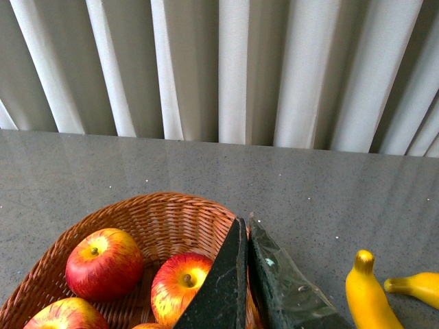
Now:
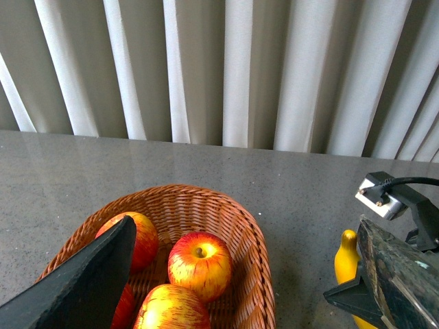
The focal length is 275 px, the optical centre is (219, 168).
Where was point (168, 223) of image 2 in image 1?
[156, 236]
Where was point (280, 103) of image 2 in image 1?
[281, 96]
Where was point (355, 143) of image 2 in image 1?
[362, 138]
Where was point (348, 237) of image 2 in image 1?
[363, 259]
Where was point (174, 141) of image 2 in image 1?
[166, 138]
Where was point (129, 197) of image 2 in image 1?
[110, 208]
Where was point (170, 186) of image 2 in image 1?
[157, 194]
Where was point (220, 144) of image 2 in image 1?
[216, 141]
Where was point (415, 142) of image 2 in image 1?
[428, 137]
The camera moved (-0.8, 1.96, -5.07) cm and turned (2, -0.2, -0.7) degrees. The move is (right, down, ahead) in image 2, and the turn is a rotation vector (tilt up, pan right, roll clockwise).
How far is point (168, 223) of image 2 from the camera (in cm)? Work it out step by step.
Same point in image 1: (156, 236)
Lens distortion: small
With the camera's turn undone = (156, 236) rotated by (-2, 0.2, 0.7) degrees = (156, 245)
Shift in y = 245 − 223 = 22 px
Pixels from centre = 245 − 168 = 77 px
Depth = (focal length × move down − pixels from centre × move ahead) ÷ shift = (275 × 1.96 − 77 × (-5.07)) ÷ 22 = (539 − (-390.39)) ÷ 22 = 929.39 ÷ 22 = 42.2 cm
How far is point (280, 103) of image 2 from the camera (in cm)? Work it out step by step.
Same point in image 1: (281, 96)
Lens distortion: small
With the camera's turn undone = (281, 96) rotated by (-2, 0.2, 0.7) degrees = (282, 107)
Shift in y = 107 − 103 = 4 px, too small to triangulate
Depth ≈ 63.7 cm
